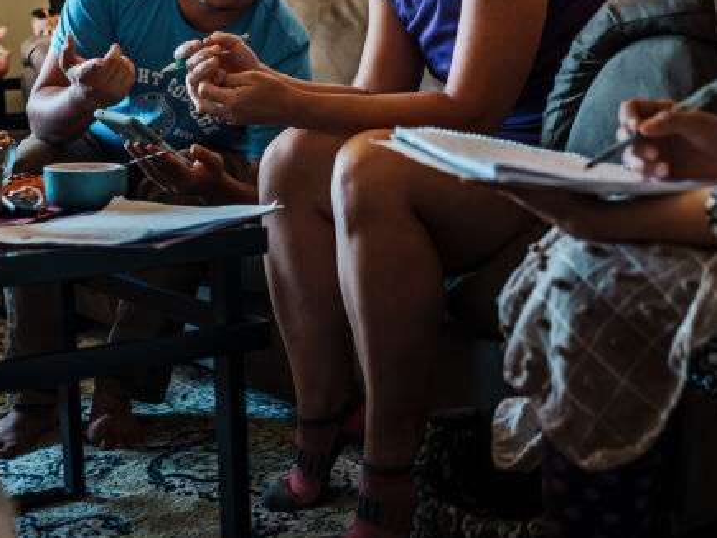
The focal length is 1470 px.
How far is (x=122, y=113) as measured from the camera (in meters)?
2.50

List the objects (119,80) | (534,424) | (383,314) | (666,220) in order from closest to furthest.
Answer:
(666,220) → (534,424) → (383,314) → (119,80)

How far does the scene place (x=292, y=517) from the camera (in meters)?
2.06

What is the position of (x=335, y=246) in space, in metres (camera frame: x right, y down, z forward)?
(-0.03, -0.03, 2.01)

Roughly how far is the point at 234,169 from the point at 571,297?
1.16 m

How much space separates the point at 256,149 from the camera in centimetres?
246

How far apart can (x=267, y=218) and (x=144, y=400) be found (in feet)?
2.46

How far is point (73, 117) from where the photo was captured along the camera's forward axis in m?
2.37

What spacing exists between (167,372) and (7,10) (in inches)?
79.7

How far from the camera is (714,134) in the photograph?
131 cm

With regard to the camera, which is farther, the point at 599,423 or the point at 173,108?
the point at 173,108

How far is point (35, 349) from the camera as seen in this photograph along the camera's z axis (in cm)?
239

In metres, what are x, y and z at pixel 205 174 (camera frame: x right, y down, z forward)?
(-0.23, -0.14, 2.22)

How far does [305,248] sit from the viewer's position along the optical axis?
200 centimetres

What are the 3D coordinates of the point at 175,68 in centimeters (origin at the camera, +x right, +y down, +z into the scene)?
(-30, -33, 238)

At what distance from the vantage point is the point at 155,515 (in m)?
2.11

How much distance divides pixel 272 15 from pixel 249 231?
100cm

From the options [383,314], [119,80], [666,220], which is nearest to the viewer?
[666,220]

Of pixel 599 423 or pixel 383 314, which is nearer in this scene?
pixel 599 423

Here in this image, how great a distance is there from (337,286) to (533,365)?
26.8 inches

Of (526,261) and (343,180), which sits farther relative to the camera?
(343,180)

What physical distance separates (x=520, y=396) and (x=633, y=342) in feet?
1.07

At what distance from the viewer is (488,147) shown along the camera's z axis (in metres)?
1.38
